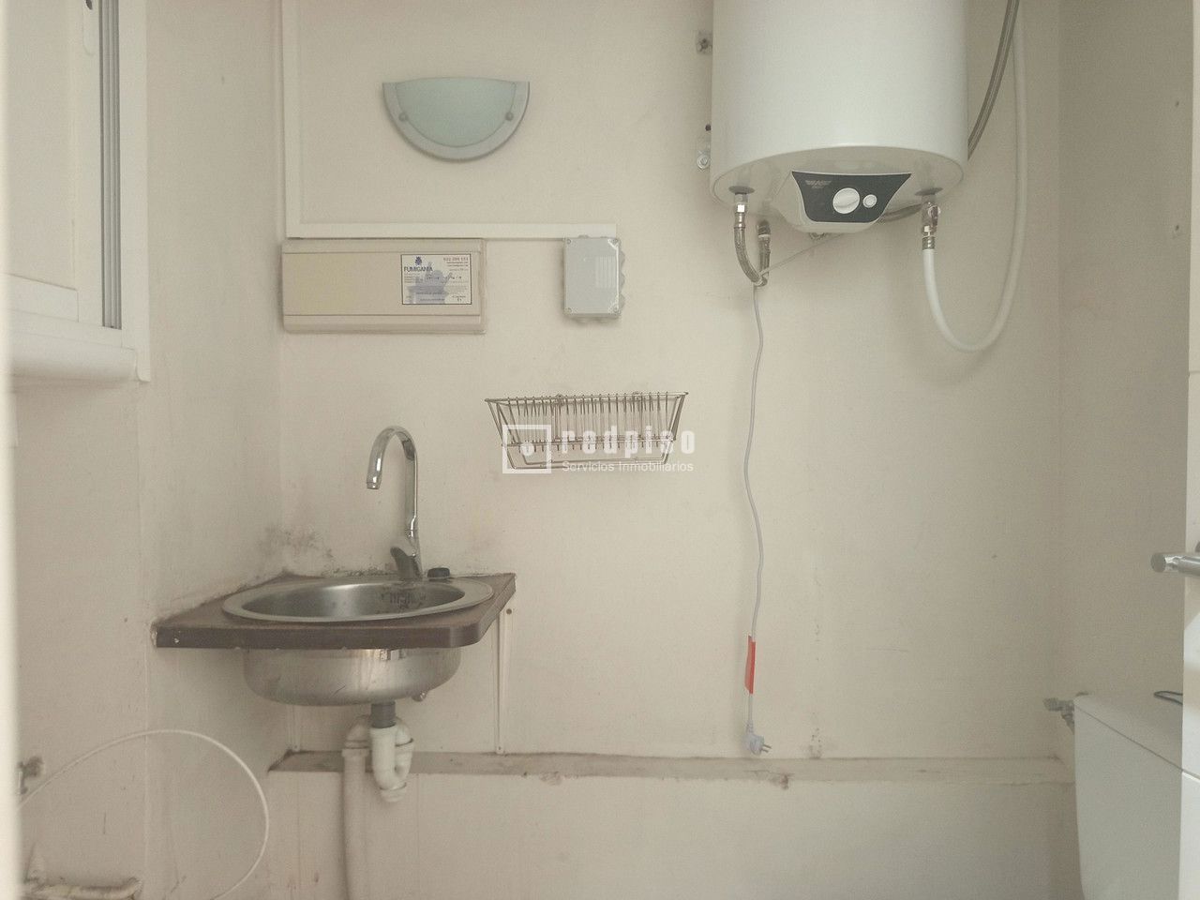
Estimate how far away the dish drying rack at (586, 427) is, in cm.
160.5
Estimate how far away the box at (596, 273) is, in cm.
169.9
